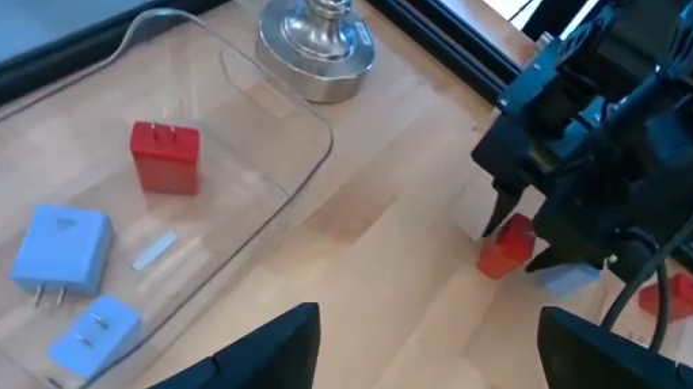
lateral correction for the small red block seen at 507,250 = right
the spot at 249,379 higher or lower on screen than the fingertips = lower
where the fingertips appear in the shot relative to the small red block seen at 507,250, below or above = below
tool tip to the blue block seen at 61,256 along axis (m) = 0.180
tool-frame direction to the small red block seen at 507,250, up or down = down
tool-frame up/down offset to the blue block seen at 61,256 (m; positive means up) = -0.052
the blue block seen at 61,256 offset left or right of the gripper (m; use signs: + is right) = -0.233
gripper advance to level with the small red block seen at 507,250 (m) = 0.290
